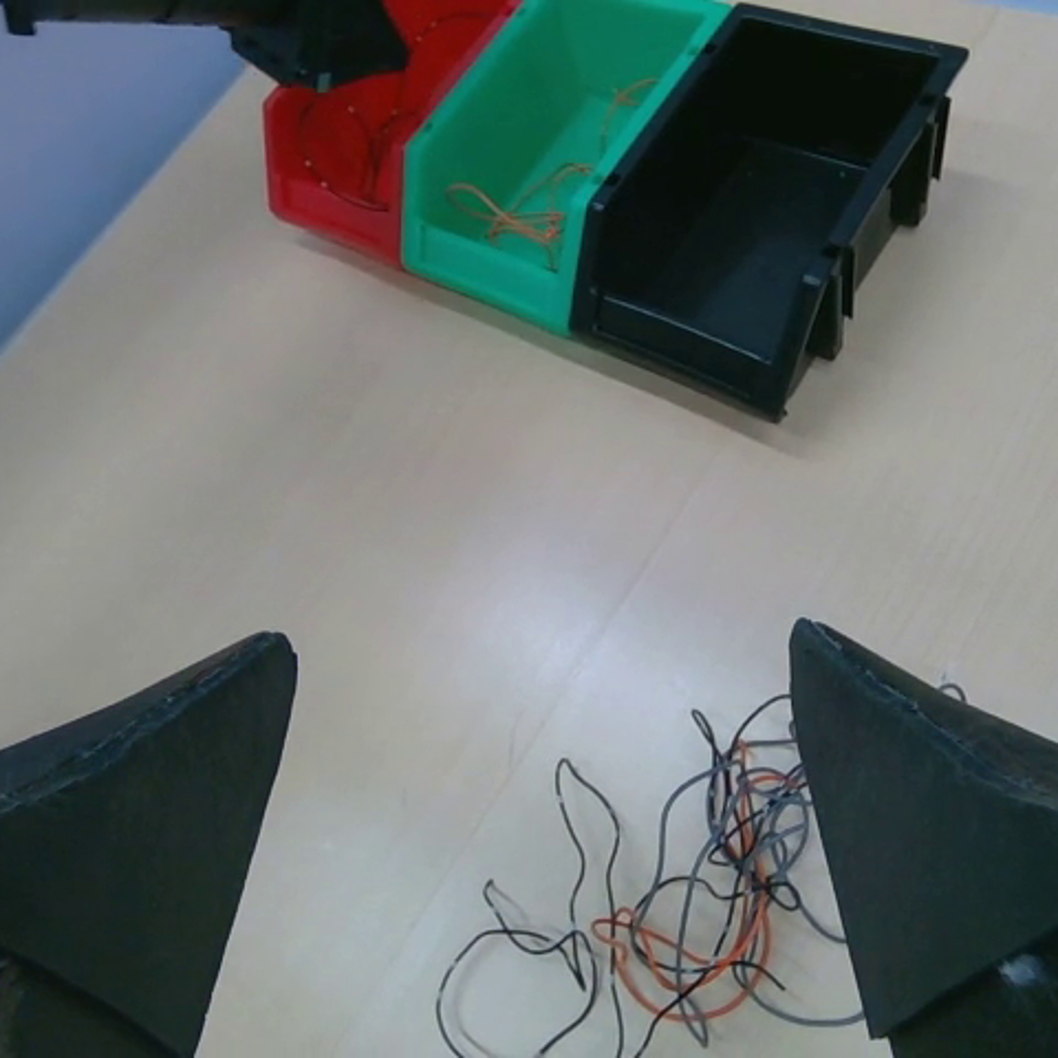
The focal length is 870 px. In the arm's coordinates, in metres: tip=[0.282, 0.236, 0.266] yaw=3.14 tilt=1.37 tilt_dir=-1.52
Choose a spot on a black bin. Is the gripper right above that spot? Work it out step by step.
Black bin: at (699, 331)
Spot straight below the gripper: (723, 848)
Gap right in the picture ≈ 0.018 m (measured in the arm's xy plane; from this camera angle, the point appears left of the landing spot)
Gap up in the picture ≈ 0.212 m
Picture right, in the arm's axes = (cos(yaw), sin(yaw)) = (cos(3.14), sin(3.14)) = (-1.000, 0.002)
Picture up, in the arm's axes = (-sin(yaw), cos(yaw)) = (-0.002, -1.000)
Move = gap right × picture right + gap up × picture up = 0.018 × (-1.000, 0.002) + 0.212 × (-0.002, -1.000) = (-0.018, -0.212) m
Goal = tip + move = (0.282, 0.236) + (-0.018, -0.212) = (0.264, 0.024) m
Distance to move = √((-0.018)² + (-0.212)²) = 0.213 m
Lined up (within 0.02 m)? 0.213 ≥ 0.02, so no
